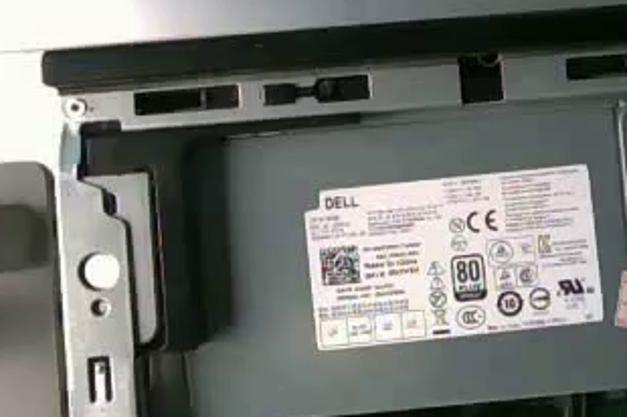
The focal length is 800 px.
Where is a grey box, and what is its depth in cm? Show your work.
Location: (259, 371)
Opposite edges: (404, 120), (430, 405)
Size in the image = sqrt((430 - 404)^2 + (405 - 120)^2) = 286 px
Real size ≈ 7.7 cm
Distance = focal length * real size / size in the image = 800 * 7.7 / 286 = 21.5 cm
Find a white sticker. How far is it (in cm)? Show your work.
Location: (472, 254)
Opposite edges: (309, 271), (595, 243)
Size in the image = sqrt((595 - 309)^2 + (271 - 243)^2) = 287 px
Real size ≈ 7.7 cm
Distance = focal length * real size / size in the image = 800 * 7.7 / 287 = 21.5 cm
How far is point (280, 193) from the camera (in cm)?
21.5
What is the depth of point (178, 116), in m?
0.21
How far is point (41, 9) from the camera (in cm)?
37.4
